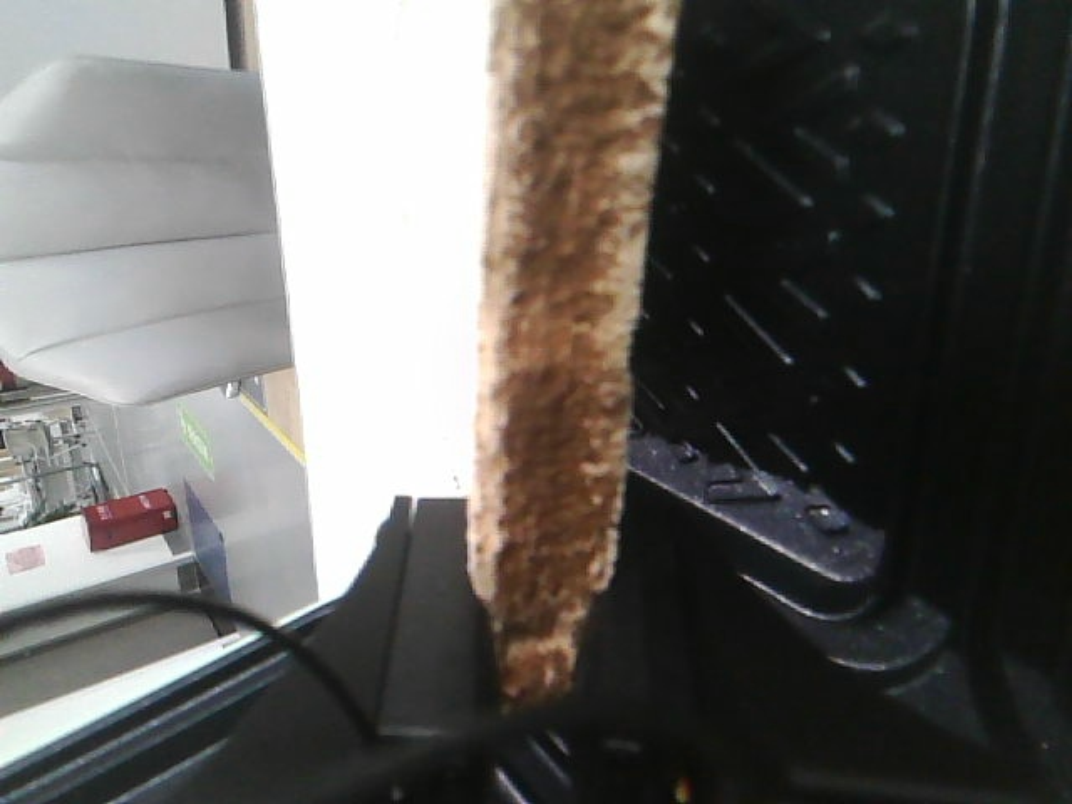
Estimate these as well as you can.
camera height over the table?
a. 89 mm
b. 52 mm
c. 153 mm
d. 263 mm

c. 153 mm

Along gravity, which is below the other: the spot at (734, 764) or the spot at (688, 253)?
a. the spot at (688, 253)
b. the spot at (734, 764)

a. the spot at (688, 253)

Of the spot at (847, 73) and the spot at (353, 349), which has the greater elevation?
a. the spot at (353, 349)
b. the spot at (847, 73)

b. the spot at (847, 73)

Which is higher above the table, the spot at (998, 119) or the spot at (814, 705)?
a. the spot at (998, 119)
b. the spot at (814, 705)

b. the spot at (814, 705)

